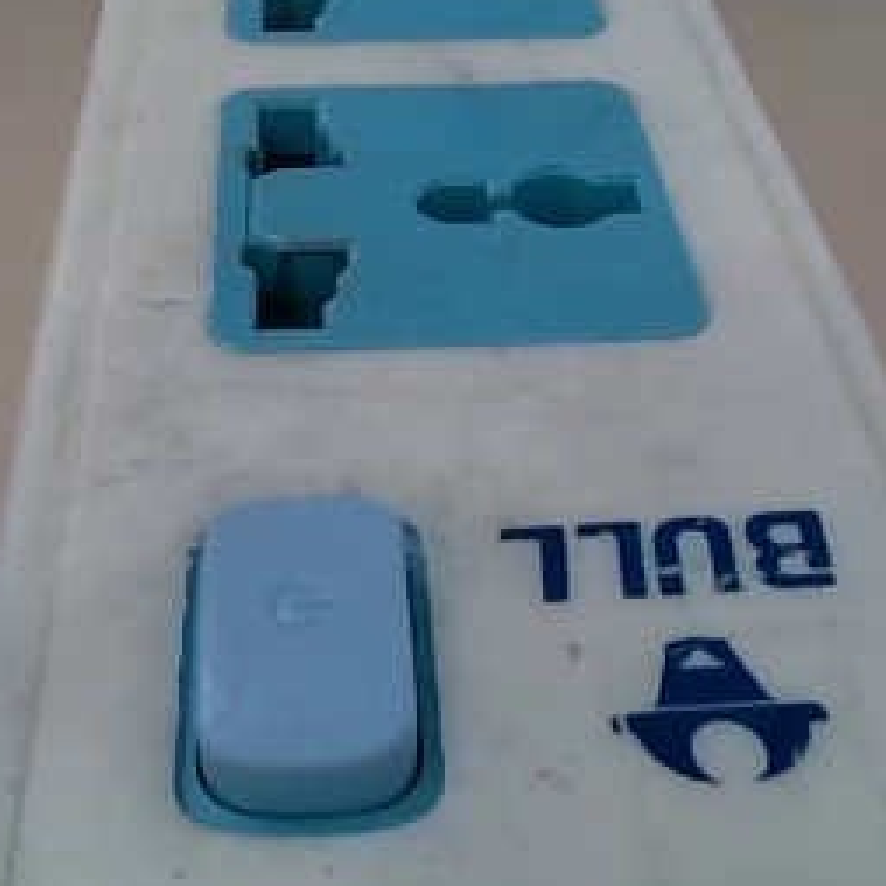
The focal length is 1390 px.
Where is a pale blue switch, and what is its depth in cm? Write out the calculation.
Location: (302, 625)
Edge pixels: (191, 666), (415, 648)
Span in pixels = sqrt((415 - 191)^2 + (666 - 648)^2) = 225 px
Real span: about 1.1 cm
Distance from the camera = focal length * real span / span in pixels = 1390 * 1.1 / 225 = 6.8 cm
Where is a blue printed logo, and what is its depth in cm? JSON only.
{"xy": [705, 684], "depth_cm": 6.9}
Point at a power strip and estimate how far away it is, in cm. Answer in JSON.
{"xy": [513, 744], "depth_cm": 6.7}
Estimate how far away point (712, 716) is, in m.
0.068
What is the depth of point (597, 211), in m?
0.106
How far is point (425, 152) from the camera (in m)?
0.107
